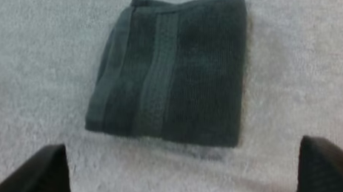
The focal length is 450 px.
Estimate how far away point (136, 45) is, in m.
0.47
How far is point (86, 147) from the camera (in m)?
0.45
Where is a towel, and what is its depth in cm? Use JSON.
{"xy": [172, 78], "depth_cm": 45.2}
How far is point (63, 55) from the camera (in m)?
0.50
